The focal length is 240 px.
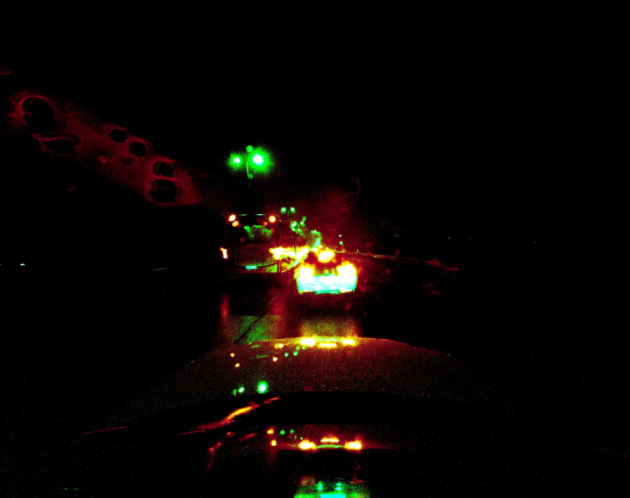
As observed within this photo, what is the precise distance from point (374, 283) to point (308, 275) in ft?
15.1

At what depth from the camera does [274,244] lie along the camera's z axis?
10.7 m

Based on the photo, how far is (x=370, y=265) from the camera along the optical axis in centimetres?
1937

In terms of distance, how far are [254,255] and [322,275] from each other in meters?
5.30

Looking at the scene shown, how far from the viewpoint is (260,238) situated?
1064 cm

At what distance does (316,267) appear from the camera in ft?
21.0

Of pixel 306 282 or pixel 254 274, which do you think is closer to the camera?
pixel 306 282

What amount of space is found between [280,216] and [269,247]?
1.50 meters

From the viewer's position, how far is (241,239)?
34.9ft

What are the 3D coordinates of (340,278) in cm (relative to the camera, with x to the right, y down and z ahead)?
(58, 82, 635)

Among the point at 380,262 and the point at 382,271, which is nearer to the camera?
the point at 382,271

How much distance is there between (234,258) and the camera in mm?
10615

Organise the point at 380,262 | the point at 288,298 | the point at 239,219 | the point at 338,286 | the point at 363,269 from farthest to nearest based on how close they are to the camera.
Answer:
the point at 380,262, the point at 363,269, the point at 239,219, the point at 288,298, the point at 338,286

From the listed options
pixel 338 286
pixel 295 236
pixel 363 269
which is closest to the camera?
pixel 338 286

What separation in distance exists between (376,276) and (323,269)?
6.69 m

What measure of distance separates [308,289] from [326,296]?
0.77 metres

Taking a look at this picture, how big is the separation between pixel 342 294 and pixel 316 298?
70cm

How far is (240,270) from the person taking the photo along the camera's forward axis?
34.9ft

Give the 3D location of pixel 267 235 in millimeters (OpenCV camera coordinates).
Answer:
(-2357, -560, 10650)

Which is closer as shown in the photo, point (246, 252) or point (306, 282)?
point (306, 282)

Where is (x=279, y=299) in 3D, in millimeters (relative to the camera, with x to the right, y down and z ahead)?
(-1203, 1549, 7100)

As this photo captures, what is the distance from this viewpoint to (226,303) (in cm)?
1060

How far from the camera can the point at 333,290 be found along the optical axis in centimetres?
627
